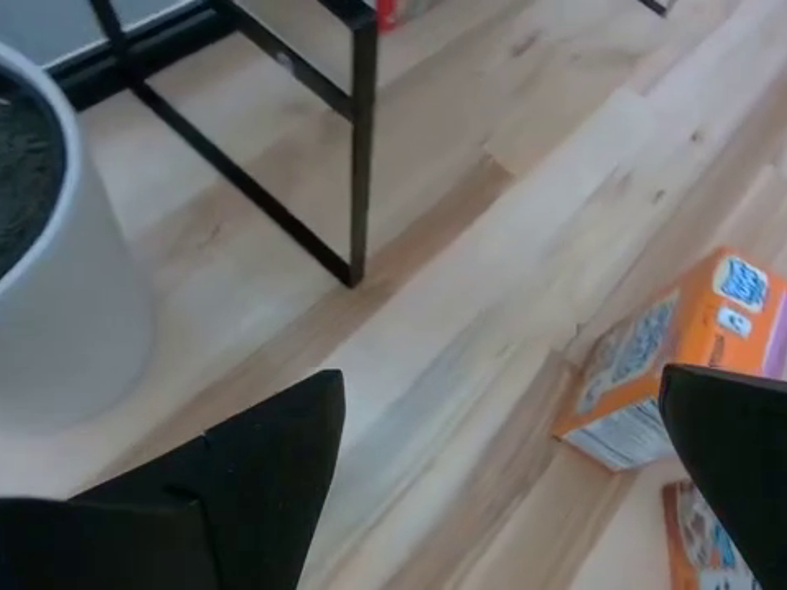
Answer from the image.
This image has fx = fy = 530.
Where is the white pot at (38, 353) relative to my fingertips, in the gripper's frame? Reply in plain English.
Go 151 mm to the left, 22 mm down and 65 mm forward.
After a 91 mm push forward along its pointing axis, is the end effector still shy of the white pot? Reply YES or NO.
NO
